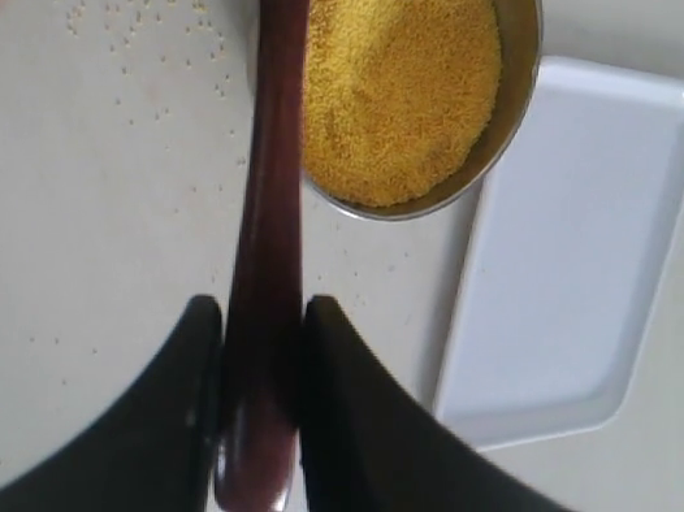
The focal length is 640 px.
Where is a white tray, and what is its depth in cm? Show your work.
Position in the image: (581, 200)
Edge pixels: (521, 441), (614, 67)
Span in pixels = √((614 − 521)² + (441 − 67)²) = 385 px
Real span ≈ 26.5 cm
Distance = focal length × real span ÷ span in pixels = 640 × 26.5 ÷ 385 = 44.1 cm
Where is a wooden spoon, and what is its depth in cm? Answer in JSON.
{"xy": [260, 356], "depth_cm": 10.4}
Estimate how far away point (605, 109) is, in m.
0.427
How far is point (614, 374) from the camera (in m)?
0.501
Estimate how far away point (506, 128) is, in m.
0.307
